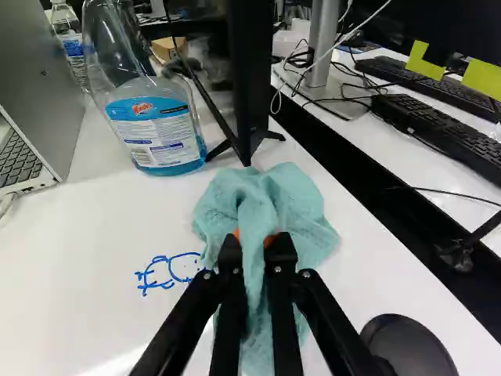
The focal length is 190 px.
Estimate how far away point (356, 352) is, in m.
0.082
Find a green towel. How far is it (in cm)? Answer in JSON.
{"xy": [298, 211], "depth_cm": 19.5}
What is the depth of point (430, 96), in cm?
47.3
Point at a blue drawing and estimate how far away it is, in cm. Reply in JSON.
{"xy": [173, 262], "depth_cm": 21.2}
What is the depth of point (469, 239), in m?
0.218
